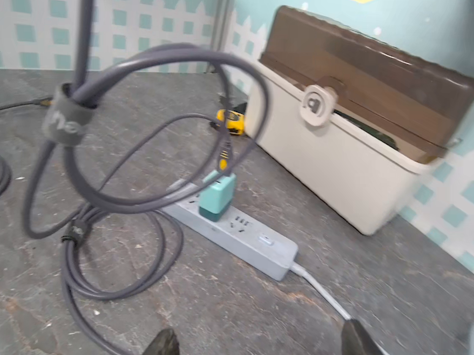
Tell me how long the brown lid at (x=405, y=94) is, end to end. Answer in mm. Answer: 303mm.
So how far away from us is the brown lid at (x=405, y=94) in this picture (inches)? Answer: 13.6in.
